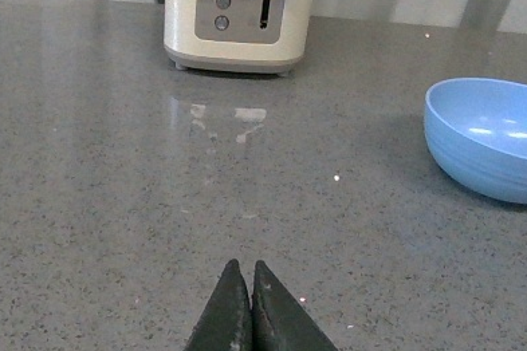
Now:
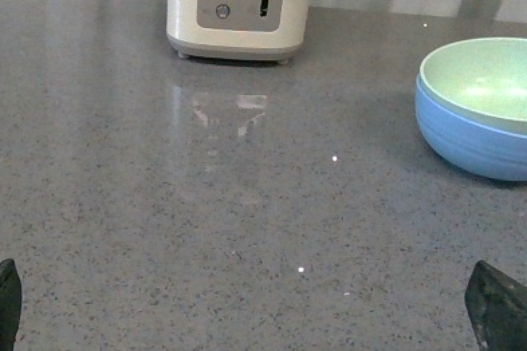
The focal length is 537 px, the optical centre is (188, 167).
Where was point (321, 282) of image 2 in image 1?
[323, 313]
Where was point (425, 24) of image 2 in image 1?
[427, 35]
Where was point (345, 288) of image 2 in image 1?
[348, 320]
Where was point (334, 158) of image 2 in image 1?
[336, 178]
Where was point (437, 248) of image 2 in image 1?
[444, 276]
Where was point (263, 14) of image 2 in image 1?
[263, 25]
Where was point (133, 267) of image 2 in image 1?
[126, 296]
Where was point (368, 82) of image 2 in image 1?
[369, 96]
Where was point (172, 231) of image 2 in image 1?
[168, 256]
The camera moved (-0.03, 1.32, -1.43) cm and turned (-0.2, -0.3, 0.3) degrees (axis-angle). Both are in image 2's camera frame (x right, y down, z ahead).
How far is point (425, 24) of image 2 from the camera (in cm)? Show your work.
Same point in image 1: (427, 35)
Lens distortion: small
Corrected for the turn = (427, 35) rotated by (0.2, 0.3, -0.3) degrees = (430, 31)
Parallax in y = 31 - 24 = 7 px, too small to triangulate
Depth by eye: about 75.9 cm
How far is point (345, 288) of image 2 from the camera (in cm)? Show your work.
Same point in image 1: (348, 320)
Lens distortion: small
Corrected for the turn = (348, 320) rotated by (0.2, 0.3, -0.3) degrees = (352, 317)
Parallax in y = 317 - 288 = 29 px
Pixels from centre = 317 - 167 = 150 px
Depth = (focal length * move down - pixels from centre * move ahead) / parallax = (537 * 1.32 - 150 * (-1.43)) / 29 = (708.84 - (-214.5)) / 29 = 923.34 / 29 = 31.8 cm
